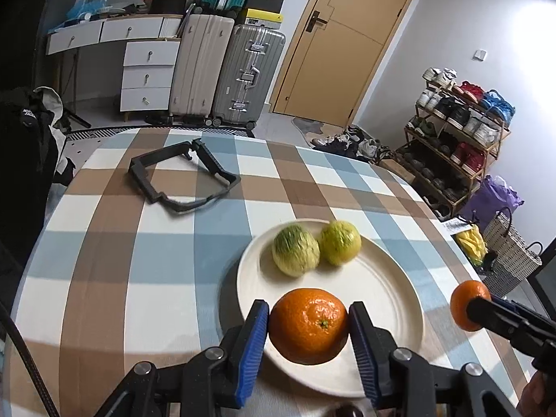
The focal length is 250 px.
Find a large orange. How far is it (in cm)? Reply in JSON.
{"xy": [307, 321], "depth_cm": 10.6}
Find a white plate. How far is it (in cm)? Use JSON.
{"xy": [374, 279], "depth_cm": 28.8}
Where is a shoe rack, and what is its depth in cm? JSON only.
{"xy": [491, 153], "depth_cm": 120.3}
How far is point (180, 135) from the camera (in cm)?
37.7
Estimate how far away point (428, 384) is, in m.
0.060
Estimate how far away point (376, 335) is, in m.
0.094
